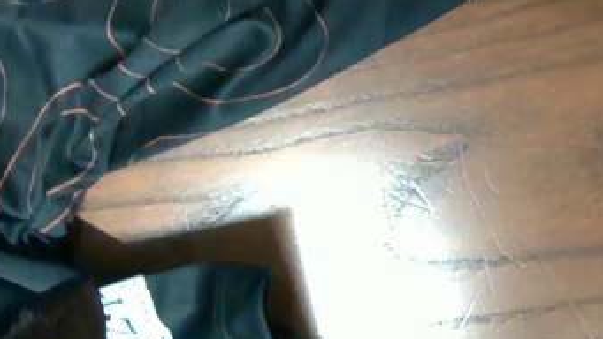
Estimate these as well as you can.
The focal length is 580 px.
The depth of the point at x=485, y=55 is 7.4 in.
In this image, the depth of the point at x=126, y=158 is roughly 8.7 in.
Comparing the point at x=460, y=2 and the point at x=75, y=112, the smaller distance from the camera belongs to the point at x=460, y=2.
The point at x=117, y=67 lies at roughly 8.3 in from the camera.
Along the camera's viewing axis, the point at x=273, y=166 is 8.4 in out.
Between the point at x=485, y=55 and the point at x=126, y=158, the distance is 5.3 in.
